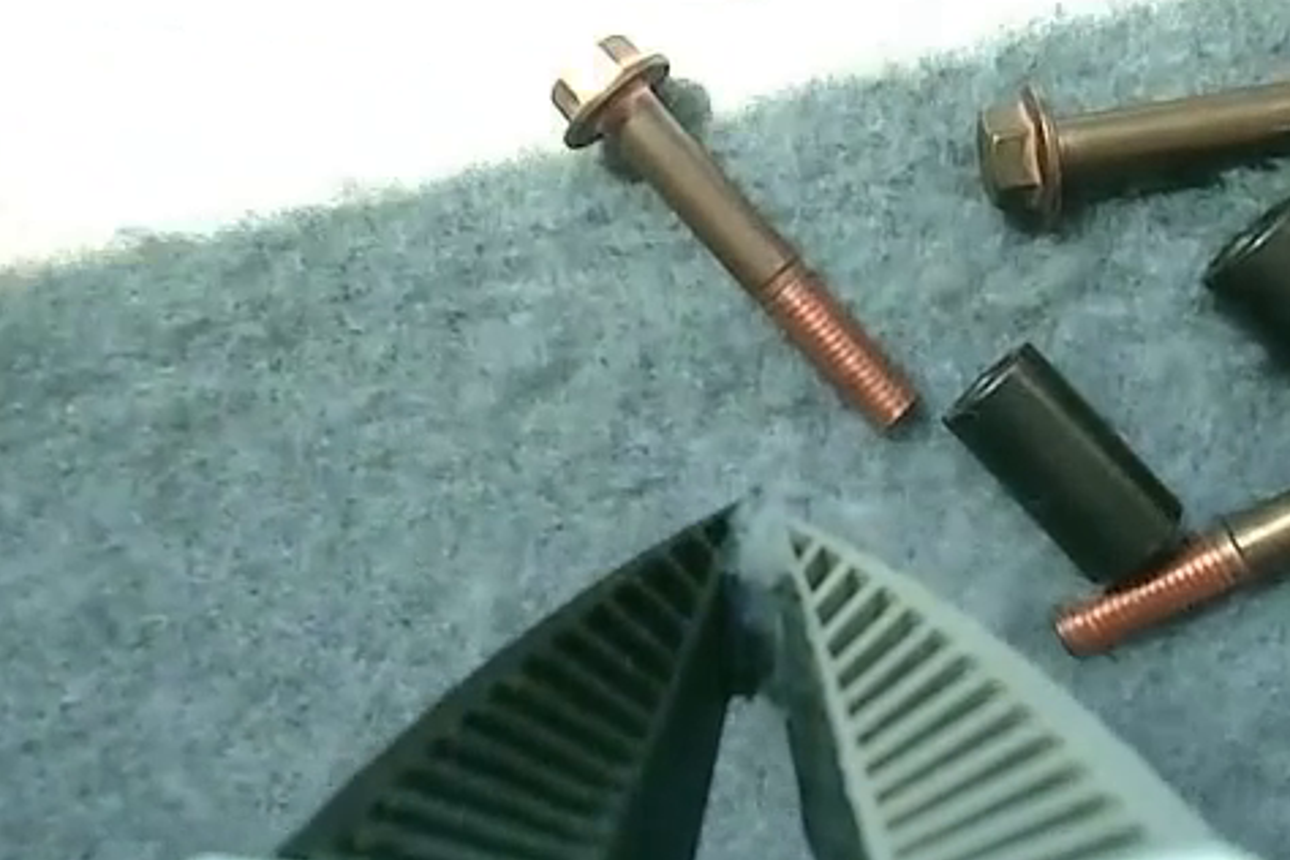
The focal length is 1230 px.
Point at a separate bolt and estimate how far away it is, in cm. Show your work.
Location: (730, 262)
Opposite edges: (589, 76), (916, 403)
Apparent size = √((916 − 589)² + (403 − 76)²) = 462 px
Actual size ≈ 7.0 cm
Depth = focal length × actual size / apparent size = 1230 × 7.0 / 462 = 18.6 cm
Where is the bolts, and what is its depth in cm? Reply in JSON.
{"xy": [1234, 129], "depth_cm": 18.1}
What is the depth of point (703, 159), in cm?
19.0
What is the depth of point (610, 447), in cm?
20.0
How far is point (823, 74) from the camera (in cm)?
19.6
